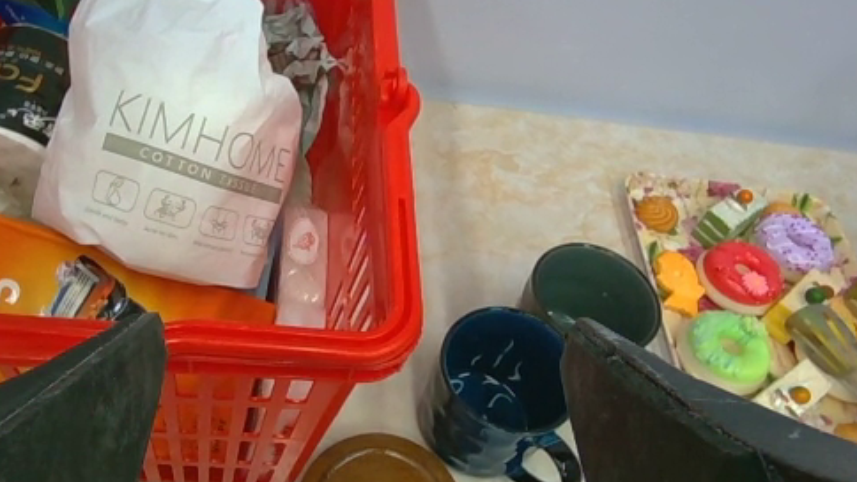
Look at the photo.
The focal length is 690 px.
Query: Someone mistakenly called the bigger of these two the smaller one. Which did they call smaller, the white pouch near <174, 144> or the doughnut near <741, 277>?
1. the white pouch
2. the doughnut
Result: 1.
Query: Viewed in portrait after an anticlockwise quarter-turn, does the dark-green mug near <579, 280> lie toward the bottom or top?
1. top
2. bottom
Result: 1.
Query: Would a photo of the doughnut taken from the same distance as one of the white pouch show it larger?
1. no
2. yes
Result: 1.
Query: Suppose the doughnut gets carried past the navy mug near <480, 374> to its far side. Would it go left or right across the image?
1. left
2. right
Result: 1.
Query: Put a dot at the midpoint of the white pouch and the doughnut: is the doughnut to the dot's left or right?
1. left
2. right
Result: 2.
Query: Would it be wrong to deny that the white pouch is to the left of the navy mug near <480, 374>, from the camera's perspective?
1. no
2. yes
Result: 2.
